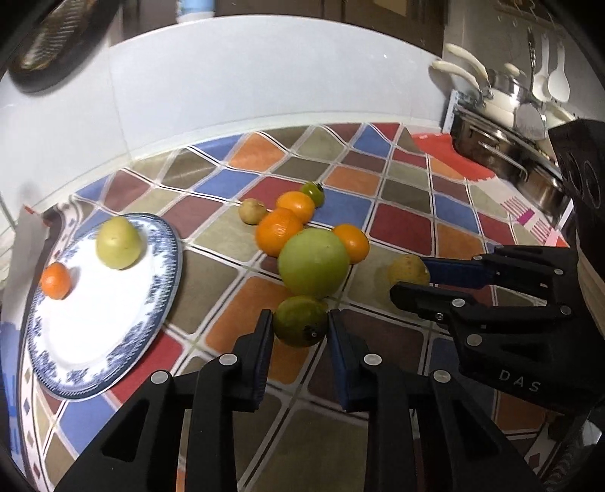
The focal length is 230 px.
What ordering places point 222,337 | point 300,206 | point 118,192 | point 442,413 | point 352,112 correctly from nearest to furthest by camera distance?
point 442,413
point 222,337
point 300,206
point 118,192
point 352,112

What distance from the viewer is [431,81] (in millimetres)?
378

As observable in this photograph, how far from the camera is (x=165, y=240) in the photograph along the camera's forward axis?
7.67 inches

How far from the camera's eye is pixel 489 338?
67 mm

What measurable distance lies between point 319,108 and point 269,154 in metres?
0.139

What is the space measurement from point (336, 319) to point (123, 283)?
19.1cm

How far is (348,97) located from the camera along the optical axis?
0.360 m

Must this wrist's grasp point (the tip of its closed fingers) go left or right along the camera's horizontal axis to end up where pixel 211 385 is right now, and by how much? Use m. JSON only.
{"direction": "left", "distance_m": 0.029}

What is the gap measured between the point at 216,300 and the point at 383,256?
0.486 ft

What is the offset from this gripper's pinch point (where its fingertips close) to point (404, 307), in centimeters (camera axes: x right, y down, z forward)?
(6.7, -0.3, 0.6)

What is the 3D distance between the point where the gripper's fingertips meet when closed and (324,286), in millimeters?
32

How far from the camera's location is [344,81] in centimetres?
33.3

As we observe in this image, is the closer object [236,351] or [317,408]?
[236,351]

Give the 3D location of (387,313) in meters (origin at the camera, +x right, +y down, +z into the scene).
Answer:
(0.066, 0.042, 0.163)

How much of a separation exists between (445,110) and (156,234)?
72.3 cm

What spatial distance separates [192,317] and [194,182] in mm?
216

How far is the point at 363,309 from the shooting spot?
0.166 meters

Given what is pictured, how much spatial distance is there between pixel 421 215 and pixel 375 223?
0.069 meters

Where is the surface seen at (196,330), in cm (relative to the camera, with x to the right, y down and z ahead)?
(-7.5, 5.2, 15.0)

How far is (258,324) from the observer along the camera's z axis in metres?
0.104

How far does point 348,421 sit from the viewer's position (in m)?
0.111

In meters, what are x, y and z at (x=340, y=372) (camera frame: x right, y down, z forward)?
(0.015, 0.043, 0.078)

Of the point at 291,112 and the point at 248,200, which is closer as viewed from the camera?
the point at 248,200

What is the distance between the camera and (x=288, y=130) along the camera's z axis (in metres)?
0.337

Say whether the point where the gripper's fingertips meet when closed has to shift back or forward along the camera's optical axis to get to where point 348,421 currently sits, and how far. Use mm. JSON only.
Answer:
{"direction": "back", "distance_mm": 20}

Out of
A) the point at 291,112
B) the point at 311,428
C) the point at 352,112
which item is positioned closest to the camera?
the point at 311,428

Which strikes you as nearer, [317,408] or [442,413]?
[442,413]
